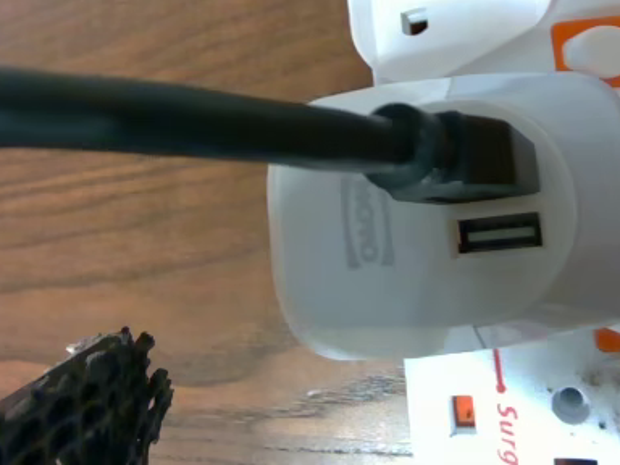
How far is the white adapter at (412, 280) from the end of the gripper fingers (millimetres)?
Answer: 20 millimetres away.
